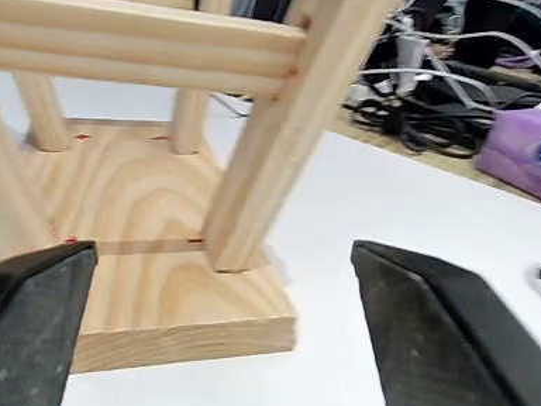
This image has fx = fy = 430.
Query: What is the depth value of the point at (x=161, y=209), in mm? Just the number.
Result: 249
Query: Distance of the point at (x=119, y=281) from the lens, in mm? Just the number.
Result: 190
Query: what is the distance from camera to the point at (x=164, y=233) minus the distance to the crossbar located at (x=124, y=31)
[mm] Just the number.
Result: 106
Query: Is it the case that the point at (x=0, y=61) lies farther from the camera than the point at (x=128, y=123)?
Result: no
Query: distance from camera to the point at (x=309, y=24), in mm? Just the number.
Result: 141
Query: How far off is the point at (x=451, y=107) from whoever took this picture, in mm? Just the number.
Result: 541
